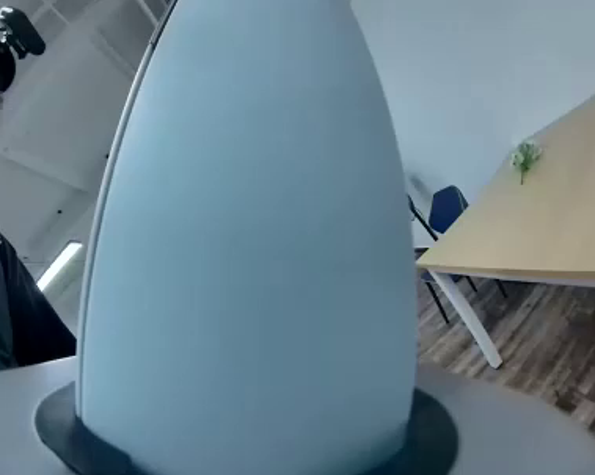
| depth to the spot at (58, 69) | 1.3 meters. |
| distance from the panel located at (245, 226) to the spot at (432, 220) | 2.3 meters. |
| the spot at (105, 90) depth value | 2.0 meters. |
